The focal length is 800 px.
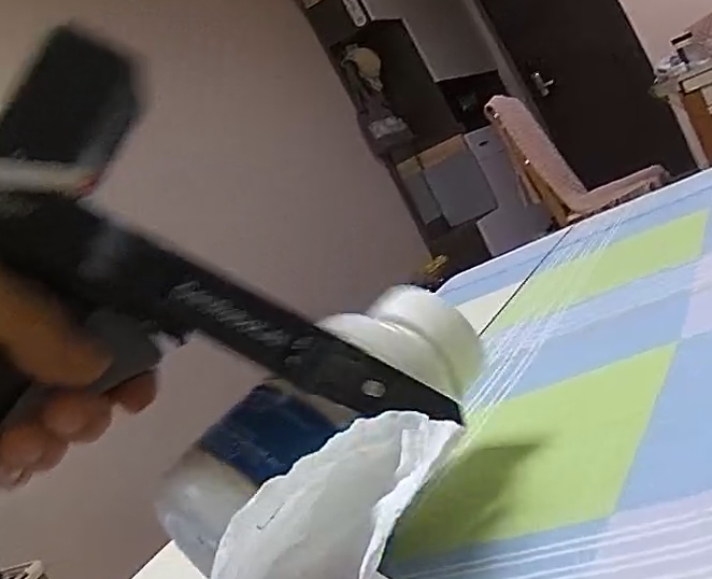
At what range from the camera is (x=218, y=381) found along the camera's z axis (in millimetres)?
3297

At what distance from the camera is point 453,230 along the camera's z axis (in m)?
5.12

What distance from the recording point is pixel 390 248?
4735 millimetres

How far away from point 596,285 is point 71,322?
429 mm

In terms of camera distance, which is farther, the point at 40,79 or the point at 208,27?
the point at 208,27

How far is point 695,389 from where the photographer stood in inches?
12.66

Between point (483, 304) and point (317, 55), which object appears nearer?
point (483, 304)

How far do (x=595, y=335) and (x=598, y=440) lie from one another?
162 millimetres

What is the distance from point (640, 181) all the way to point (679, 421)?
307.4 cm

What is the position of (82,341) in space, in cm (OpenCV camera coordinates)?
(-9.6, 1.6, 27.2)

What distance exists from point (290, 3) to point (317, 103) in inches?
31.26

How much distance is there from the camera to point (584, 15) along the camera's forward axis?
5825 millimetres

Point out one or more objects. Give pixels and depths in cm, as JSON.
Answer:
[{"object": "tabletop", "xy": [701, 413], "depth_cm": 29.5}, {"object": "crumpled white tissue", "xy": [314, 521], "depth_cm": 14.2}]

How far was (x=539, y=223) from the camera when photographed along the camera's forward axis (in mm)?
5546

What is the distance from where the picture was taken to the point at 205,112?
12.697 feet

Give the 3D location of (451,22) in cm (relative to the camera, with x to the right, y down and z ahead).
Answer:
(70.5, -204.4, 584.7)

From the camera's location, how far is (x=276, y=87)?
14.549 feet

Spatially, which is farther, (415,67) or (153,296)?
(415,67)
